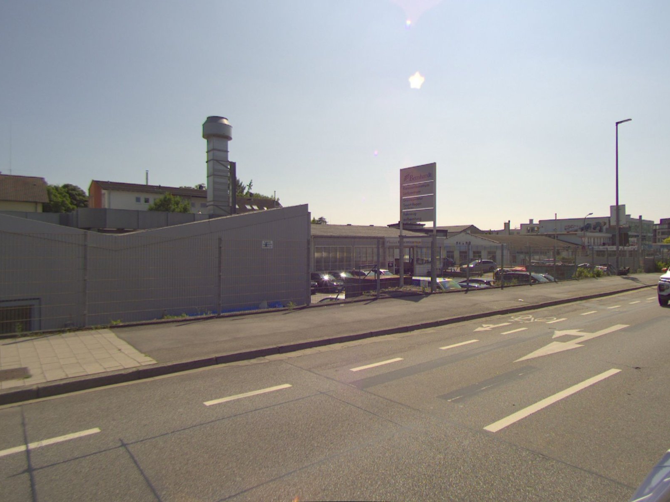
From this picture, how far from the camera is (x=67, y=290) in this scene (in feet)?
38.1

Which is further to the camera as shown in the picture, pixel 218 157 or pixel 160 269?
pixel 218 157

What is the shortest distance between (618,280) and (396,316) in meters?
17.5

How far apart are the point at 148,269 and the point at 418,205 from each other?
30.8 ft

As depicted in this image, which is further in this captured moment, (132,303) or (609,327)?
(132,303)

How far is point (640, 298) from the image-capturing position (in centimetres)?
1414

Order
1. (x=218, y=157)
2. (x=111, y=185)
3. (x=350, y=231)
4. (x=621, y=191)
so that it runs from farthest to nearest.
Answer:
(x=111, y=185) → (x=350, y=231) → (x=621, y=191) → (x=218, y=157)

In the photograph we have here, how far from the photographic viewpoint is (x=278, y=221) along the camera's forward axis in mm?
15716

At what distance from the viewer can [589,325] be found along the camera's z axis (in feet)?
28.9

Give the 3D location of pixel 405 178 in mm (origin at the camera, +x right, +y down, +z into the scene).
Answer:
(2705, -2673, 15723)

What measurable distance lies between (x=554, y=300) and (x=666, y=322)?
13.3 ft

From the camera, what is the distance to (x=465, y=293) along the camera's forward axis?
13970 millimetres

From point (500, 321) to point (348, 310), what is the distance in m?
3.57

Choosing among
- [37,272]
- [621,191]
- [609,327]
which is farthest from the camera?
[621,191]

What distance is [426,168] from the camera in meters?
14.9

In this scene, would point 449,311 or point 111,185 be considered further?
point 111,185

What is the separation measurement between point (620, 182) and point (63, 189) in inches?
3183

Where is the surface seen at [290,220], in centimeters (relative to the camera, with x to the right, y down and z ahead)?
(-170, -115, 1607)

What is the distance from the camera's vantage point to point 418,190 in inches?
600

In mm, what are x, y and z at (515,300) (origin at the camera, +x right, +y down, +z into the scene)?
(5431, 1450, 12359)

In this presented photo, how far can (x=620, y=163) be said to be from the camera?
24859 mm

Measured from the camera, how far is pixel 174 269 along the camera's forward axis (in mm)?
13386

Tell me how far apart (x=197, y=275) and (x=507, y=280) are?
1193cm
